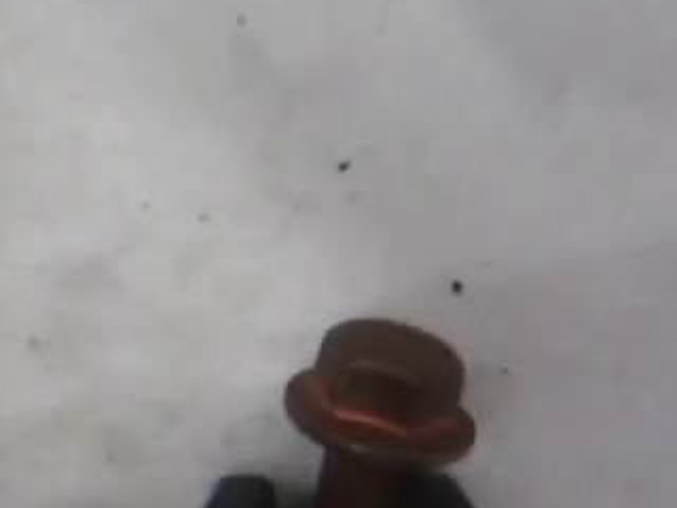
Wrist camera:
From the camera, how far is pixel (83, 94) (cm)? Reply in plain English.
About 11.4 centimetres from the camera.
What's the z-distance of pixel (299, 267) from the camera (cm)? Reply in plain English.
About 11.9 centimetres.
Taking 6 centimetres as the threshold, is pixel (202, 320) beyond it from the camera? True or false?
True
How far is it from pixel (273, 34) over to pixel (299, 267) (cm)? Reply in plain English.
Roughly 2.6 centimetres.
